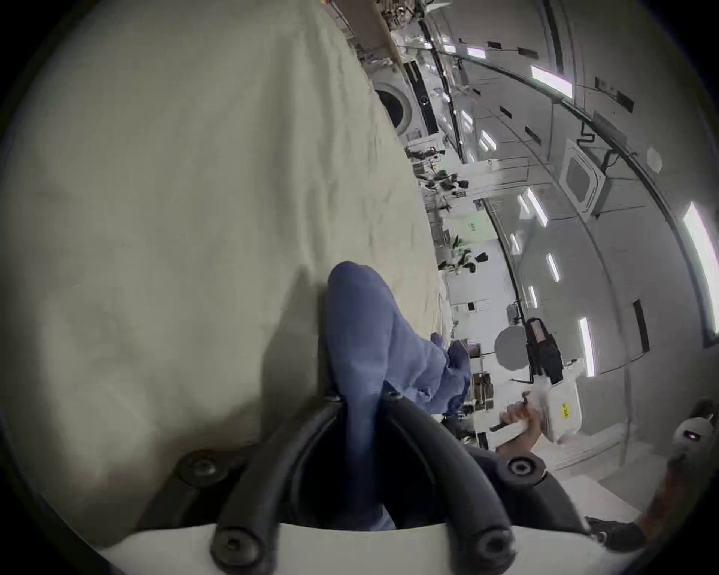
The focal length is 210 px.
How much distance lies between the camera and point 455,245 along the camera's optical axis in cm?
407.9

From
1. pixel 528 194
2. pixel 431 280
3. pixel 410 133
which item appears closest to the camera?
pixel 431 280

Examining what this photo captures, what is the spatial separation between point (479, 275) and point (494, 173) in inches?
141.69

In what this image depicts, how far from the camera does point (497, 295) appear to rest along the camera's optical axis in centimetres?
466.6

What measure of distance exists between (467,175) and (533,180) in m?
2.507

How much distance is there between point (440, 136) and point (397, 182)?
26.172 feet

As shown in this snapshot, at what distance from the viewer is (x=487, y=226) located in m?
4.809

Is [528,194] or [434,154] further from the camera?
[434,154]

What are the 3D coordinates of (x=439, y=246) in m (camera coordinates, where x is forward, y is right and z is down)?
(5.133, 2.020, -1.069)

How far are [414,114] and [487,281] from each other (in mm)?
4854

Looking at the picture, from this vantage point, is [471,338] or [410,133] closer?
[410,133]

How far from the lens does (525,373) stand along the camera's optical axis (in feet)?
13.116

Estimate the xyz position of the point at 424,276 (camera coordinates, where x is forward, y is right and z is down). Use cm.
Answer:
(57.5, 17.9, -3.1)

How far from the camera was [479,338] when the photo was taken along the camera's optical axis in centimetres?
456.7

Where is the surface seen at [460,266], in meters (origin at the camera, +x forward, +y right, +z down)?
(4.011, 2.033, -0.440)

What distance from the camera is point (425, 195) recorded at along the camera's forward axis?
440.4cm

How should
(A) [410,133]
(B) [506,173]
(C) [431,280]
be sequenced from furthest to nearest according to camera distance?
1. (B) [506,173]
2. (A) [410,133]
3. (C) [431,280]

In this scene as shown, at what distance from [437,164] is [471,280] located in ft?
13.493

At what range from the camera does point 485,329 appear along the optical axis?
456.2 centimetres

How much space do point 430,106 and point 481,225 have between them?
474.9 cm

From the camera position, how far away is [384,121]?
0.534 metres

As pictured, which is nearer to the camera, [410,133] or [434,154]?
[410,133]

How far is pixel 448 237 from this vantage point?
501.9 centimetres
